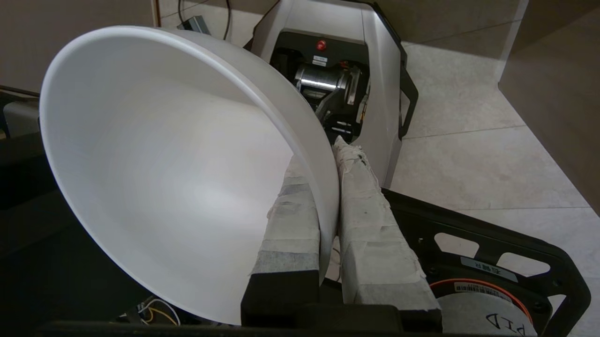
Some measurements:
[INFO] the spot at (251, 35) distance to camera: 44 in.
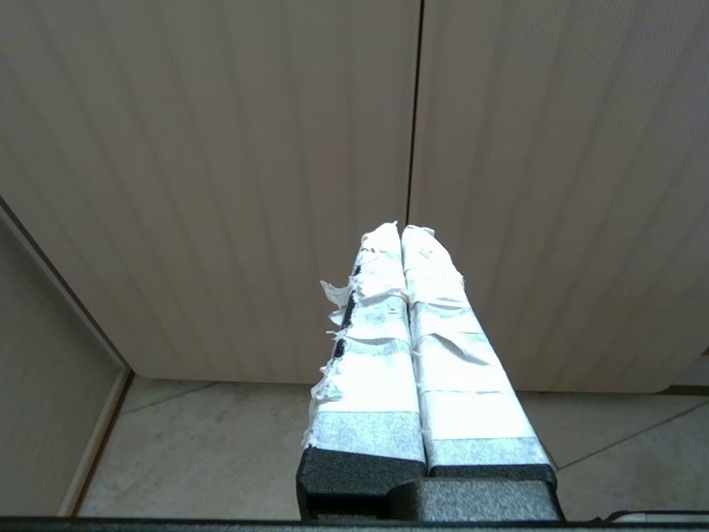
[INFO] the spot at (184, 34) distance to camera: 14 in.
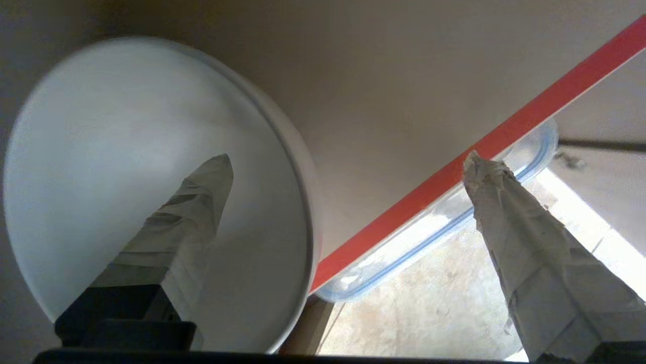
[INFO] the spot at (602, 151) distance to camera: 11 in.
